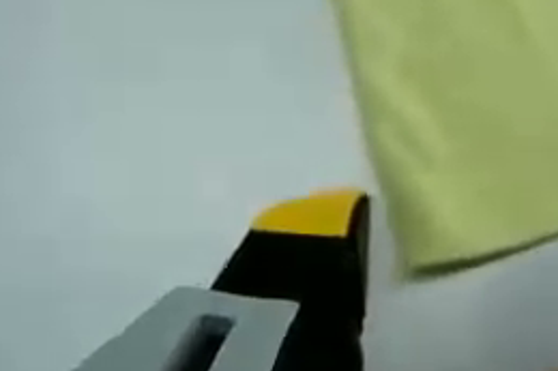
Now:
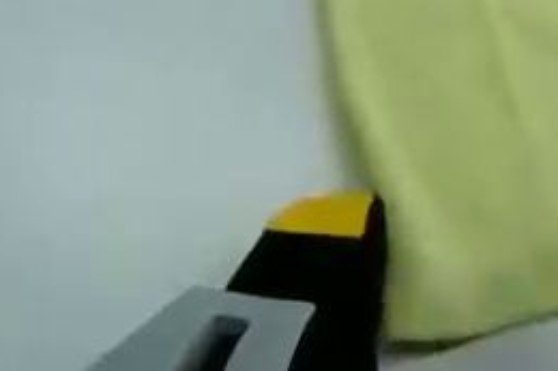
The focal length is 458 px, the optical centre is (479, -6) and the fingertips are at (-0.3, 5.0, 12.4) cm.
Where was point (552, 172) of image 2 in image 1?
out of view
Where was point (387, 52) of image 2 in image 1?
[395, 3]
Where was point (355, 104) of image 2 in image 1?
[370, 52]
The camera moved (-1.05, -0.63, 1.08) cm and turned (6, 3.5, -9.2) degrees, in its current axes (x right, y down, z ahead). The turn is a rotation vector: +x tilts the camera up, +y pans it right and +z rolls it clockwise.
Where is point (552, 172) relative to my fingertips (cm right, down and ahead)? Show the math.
Match in image 1: out of view, so can't triangulate
Depth ≈ 16.8 cm
Right of the camera ≈ 2.9 cm
Down from the camera ≈ 7.0 cm
From the fingertips = (right, down, depth) - fingertips = (2.9, 7.0, 16.8) - (-0.3, 5.0, 12.4) = (3.2, 2.0, 4.4) cm
Would the fingertips close on that exact spot? no
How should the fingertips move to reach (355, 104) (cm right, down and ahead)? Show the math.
Match in image 1: (370, 52)
Lens distortion: too large to triangulate
Depth ≈ 14.4 cm
Right of the camera ≈ -4.1 cm
Down from the camera ≈ 3.6 cm
From the fingertips = (right, down, depth) - fingertips = (-4.1, 3.6, 14.4) - (-0.3, 5.0, 12.4) = (-3.8, -1.4, 2.0) cm
Would the fingertips close on that exact spot? no
